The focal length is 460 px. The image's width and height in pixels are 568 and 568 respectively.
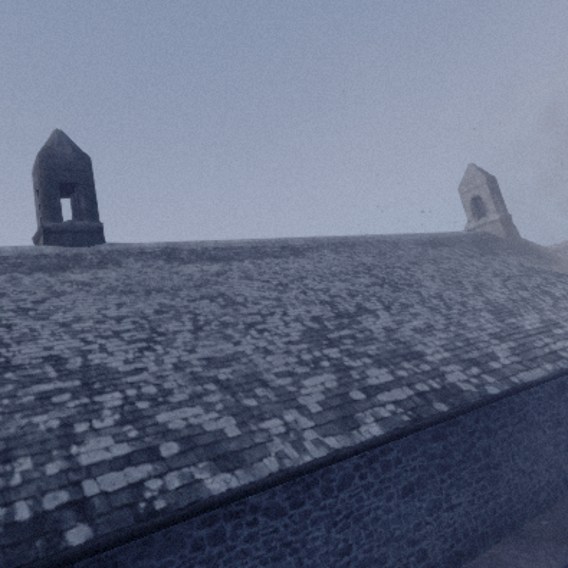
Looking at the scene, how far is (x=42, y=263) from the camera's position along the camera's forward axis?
12108 millimetres

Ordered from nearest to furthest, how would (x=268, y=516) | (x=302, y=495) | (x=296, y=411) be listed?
(x=268, y=516)
(x=302, y=495)
(x=296, y=411)

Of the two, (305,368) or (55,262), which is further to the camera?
(55,262)

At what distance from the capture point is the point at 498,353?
14091mm

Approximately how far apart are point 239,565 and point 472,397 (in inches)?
270

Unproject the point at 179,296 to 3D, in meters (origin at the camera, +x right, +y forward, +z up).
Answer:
(-2.96, 12.51, -0.37)

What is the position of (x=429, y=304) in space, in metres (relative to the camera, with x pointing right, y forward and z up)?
(4.64, 15.91, -0.64)

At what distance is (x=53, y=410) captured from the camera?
7628mm

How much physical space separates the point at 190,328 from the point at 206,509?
4.93 m

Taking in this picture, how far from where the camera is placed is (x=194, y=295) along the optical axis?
1279 cm

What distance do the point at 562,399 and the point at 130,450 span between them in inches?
481

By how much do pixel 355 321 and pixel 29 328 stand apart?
859 cm

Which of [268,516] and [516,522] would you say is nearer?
[268,516]

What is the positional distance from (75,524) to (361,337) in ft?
27.9

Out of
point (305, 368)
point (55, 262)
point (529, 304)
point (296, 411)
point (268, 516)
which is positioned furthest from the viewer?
point (529, 304)

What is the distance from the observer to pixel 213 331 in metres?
11.3

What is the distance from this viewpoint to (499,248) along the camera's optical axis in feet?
79.8

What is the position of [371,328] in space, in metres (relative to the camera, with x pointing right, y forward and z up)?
(2.36, 13.41, -1.24)

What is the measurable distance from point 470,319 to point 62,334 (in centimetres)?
1229

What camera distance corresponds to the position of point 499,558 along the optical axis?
10.3m

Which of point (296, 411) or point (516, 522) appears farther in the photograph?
point (516, 522)

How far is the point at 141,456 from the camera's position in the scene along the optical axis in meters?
7.36

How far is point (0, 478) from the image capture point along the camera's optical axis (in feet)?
20.7
